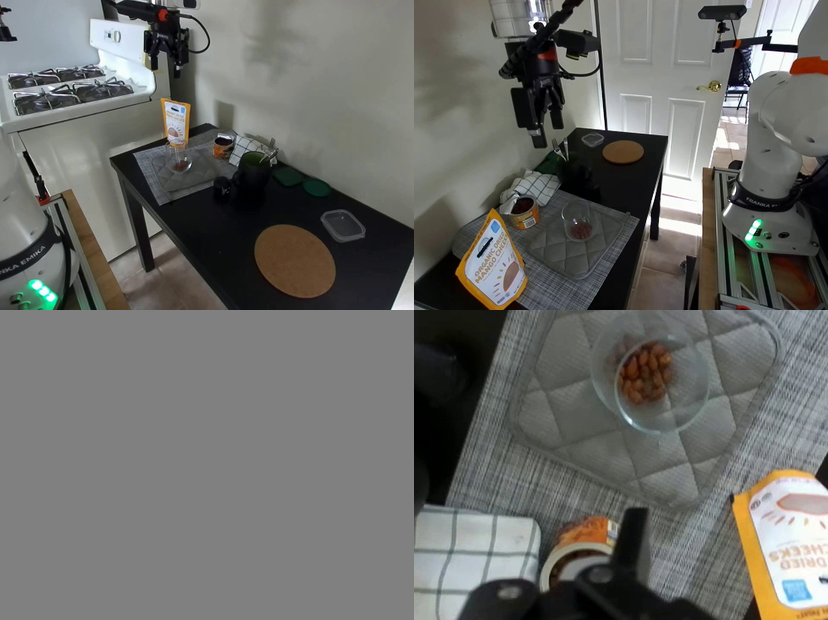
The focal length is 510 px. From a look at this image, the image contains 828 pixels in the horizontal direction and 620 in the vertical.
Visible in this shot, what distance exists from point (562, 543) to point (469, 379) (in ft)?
0.560

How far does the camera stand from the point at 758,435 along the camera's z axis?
49.4cm

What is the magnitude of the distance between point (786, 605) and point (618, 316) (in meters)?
0.280

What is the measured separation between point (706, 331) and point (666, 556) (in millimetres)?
236

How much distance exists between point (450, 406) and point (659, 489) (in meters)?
0.209

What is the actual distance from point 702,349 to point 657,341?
0.140 ft

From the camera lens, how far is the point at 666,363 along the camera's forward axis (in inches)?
18.19

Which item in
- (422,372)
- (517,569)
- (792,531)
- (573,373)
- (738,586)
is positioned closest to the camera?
(792,531)

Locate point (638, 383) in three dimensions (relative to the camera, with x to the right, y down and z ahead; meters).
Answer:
(0.017, -0.074, 0.460)

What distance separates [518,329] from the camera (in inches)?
18.39

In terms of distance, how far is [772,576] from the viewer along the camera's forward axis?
14.51 inches

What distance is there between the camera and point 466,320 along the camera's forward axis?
1.532 feet

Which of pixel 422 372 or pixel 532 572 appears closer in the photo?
pixel 422 372

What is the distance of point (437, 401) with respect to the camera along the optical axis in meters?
0.451

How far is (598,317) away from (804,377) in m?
0.202

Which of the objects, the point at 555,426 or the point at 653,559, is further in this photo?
the point at 653,559

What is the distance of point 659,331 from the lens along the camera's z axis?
45.5cm

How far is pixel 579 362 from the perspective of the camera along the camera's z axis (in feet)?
1.528

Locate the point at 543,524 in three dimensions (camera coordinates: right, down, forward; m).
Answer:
(-0.076, 0.060, 0.528)

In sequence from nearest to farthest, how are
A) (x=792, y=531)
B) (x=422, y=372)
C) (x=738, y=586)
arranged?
(x=792, y=531), (x=422, y=372), (x=738, y=586)

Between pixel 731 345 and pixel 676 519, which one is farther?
pixel 676 519

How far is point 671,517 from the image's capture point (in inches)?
20.64

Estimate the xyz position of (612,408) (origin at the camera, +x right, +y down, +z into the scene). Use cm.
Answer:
(-0.6, -5.0, 45.7)
